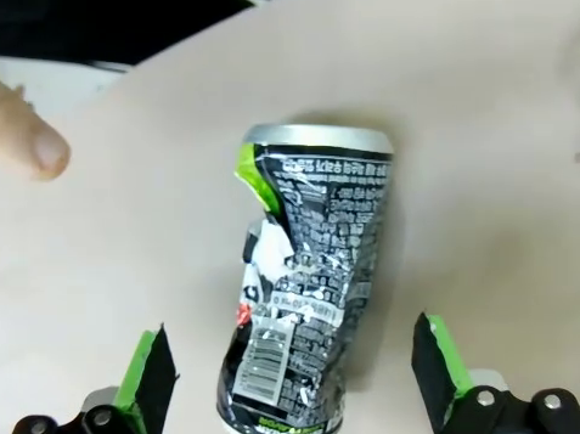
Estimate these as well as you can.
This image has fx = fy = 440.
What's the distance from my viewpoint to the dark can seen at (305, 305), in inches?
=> I'd say 5.5 in.
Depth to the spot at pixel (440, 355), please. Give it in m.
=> It's roughly 0.113 m from the lens.
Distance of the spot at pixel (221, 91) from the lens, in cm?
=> It's roughly 18.6 cm from the lens.
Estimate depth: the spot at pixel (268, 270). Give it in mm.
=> 145 mm, roughly.
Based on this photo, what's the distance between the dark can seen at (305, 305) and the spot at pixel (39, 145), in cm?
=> I'd say 9.2 cm.
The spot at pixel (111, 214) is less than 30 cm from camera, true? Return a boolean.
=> True
